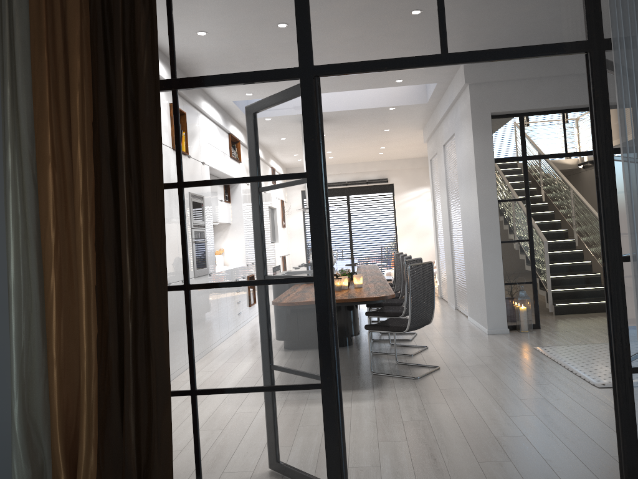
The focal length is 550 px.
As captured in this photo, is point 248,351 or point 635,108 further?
point 248,351

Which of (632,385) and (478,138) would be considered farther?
(478,138)

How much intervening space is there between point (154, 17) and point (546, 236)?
28.1 feet

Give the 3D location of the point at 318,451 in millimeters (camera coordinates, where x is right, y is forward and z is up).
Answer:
(-2, 2697, -1103)

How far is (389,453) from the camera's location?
3278 mm

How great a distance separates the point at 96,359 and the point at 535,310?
227 inches

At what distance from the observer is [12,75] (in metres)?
2.58

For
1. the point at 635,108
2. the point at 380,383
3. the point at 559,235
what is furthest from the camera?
the point at 559,235

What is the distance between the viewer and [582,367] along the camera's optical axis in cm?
481

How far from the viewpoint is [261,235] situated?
2741 millimetres

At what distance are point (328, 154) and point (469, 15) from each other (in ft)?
35.2

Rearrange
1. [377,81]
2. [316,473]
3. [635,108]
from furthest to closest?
1. [377,81]
2. [316,473]
3. [635,108]

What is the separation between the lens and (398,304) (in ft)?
22.0

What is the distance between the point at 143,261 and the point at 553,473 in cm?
233

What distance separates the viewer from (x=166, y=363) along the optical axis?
2321mm

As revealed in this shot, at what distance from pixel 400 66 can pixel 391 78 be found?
15.6ft

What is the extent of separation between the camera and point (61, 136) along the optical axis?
2.52 m

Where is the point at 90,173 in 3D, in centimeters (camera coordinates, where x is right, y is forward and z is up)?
(-104, 252, 24)

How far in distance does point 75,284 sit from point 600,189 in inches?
97.4

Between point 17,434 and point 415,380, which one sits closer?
point 17,434

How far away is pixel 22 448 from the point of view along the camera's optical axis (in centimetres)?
246

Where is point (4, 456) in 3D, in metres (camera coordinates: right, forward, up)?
(-1.47, 2.59, -1.08)

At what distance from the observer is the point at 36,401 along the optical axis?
8.19ft
